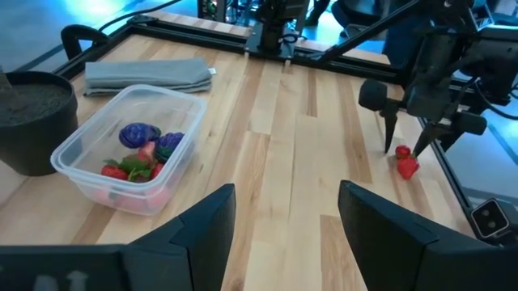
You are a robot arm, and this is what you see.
> How far does the strawberry at (407, 164) sit to either side of the jaws?
A. 233 mm right B. 233 mm left
A.
> How far must the arm move sideways so the gripper is aligned with the black pot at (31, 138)?
A. 274 mm left B. 274 mm right
A.
> I need the approach-axis distance from the fingertips to the strawberry at (407, 164).
A. 580 mm B. 305 mm
B.
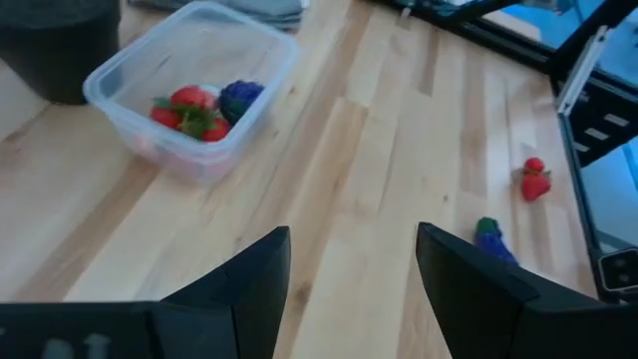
> How far does the red strawberry at (536, 184) sit to either side of the jaws?
A. 265 mm left B. 265 mm right
B.
> I need the approach-axis distance from the fingertips to the red strawberry at (536, 184).
A. 199 mm B. 290 mm C. 136 mm D. 93 mm
B.
